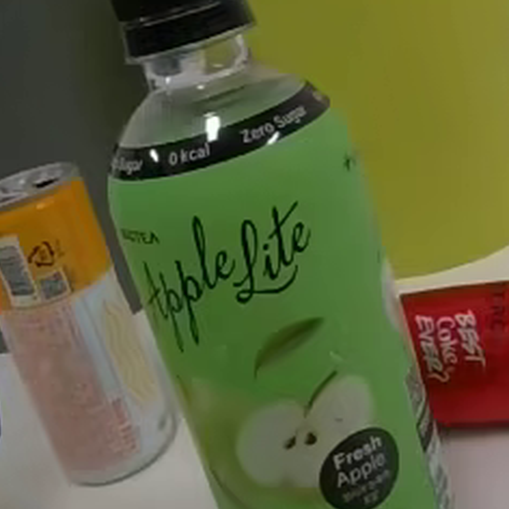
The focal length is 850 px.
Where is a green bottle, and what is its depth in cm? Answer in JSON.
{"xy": [253, 240], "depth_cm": 18.5}
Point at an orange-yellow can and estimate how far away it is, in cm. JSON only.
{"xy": [42, 255], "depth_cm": 33.8}
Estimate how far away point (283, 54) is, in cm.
45.1
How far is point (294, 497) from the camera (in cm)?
20.2
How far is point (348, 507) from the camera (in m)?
0.204
